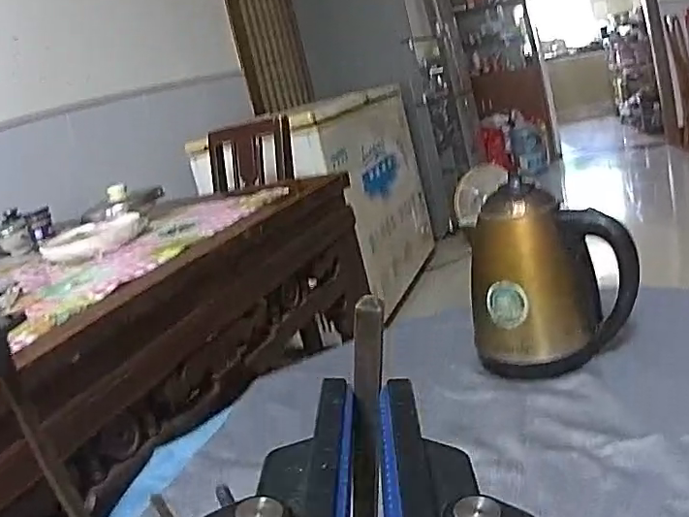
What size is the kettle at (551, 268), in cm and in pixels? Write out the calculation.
Actual size: about 21.0 cm
Endpoints: (504, 376), (577, 210)
Size in the image = sqrt((577 - 504)^2 + (376 - 210)^2) = 181 px
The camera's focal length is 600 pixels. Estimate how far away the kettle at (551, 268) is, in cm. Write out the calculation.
Depth = focal length * actual size / size in the image = 600 * 21.0 / 181 = 69.6 cm
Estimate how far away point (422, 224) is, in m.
2.926
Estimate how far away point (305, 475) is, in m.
0.090
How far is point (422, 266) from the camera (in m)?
2.892
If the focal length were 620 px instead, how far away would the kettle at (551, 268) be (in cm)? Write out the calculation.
Depth = focal length * actual size / size in the image = 620 * 21.0 / 181 = 71.9 cm
